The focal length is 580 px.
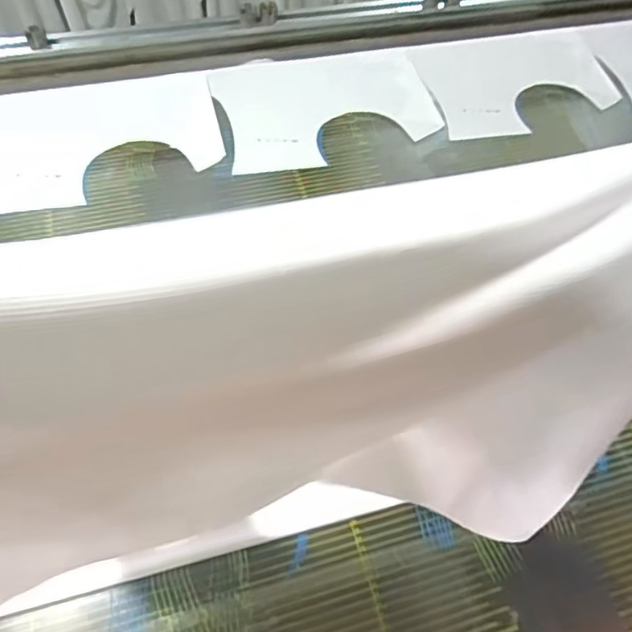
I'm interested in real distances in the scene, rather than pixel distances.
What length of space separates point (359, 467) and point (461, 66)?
3.229 feet

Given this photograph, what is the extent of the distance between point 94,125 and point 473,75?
75.6 centimetres

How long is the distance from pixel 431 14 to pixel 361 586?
47.22 inches

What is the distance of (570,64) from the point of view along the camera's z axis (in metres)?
1.222

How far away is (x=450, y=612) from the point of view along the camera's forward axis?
0.633 meters

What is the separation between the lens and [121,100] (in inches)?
43.51

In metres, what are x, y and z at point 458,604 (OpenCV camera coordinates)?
(0.158, 0.319, 0.636)

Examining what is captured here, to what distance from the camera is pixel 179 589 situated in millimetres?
626

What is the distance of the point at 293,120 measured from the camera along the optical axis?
108.4cm

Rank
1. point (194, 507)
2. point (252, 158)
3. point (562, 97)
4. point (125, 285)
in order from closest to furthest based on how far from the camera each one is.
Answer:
point (125, 285) < point (194, 507) < point (252, 158) < point (562, 97)

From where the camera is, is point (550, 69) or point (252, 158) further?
point (550, 69)

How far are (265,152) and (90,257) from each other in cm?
70.3

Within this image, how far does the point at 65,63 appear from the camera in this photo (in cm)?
116.8

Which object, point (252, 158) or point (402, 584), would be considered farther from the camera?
point (252, 158)

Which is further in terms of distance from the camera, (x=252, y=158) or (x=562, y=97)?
(x=562, y=97)

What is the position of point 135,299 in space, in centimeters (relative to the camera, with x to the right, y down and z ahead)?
(-12.2, -1.1, 38.9)

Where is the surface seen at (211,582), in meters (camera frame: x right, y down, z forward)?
(-0.115, 0.291, 0.629)

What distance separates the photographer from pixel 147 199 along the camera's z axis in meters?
0.950

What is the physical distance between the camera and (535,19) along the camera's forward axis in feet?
4.524

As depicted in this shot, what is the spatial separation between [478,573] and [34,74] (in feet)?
3.915

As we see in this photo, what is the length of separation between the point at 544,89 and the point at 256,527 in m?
1.032

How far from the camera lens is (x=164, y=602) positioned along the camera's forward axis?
0.620 metres

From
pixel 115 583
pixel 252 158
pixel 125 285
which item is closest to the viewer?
pixel 125 285
